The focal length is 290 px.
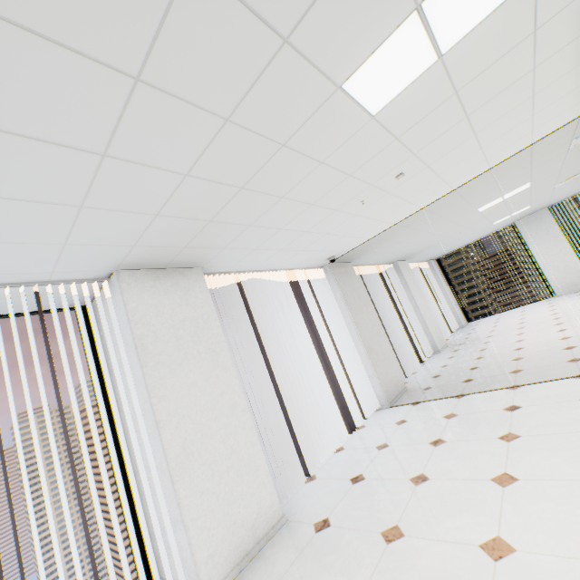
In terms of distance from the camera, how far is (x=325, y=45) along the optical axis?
147 cm

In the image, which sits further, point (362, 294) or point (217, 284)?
point (362, 294)

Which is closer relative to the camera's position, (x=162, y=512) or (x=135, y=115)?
(x=135, y=115)

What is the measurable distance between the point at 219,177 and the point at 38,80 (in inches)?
43.0

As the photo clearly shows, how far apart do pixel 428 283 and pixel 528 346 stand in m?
6.68

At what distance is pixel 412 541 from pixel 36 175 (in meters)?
3.46

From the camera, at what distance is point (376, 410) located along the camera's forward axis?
5.52 m

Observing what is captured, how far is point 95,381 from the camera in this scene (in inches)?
126

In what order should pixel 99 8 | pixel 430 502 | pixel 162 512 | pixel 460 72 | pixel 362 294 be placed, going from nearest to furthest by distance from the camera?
pixel 99 8
pixel 460 72
pixel 430 502
pixel 162 512
pixel 362 294

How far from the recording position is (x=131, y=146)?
5.29 feet

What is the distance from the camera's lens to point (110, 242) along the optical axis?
241 centimetres

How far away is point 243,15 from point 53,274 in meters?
2.51

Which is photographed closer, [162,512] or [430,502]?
[430,502]

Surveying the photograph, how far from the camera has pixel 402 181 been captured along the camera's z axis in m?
3.45

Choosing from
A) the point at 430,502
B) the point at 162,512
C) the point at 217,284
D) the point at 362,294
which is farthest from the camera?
the point at 362,294

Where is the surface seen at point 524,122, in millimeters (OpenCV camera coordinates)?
(2551, -1821, 3158)

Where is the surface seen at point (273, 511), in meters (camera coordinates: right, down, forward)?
(-0.18, 2.32, 3.04)

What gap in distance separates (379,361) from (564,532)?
4.01m

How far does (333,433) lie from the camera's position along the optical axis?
5211 mm

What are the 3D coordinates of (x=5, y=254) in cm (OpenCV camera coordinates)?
(-203, -26, 207)

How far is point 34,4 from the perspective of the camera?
3.15ft

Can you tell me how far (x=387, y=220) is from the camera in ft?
15.4

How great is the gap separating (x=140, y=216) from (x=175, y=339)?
136cm
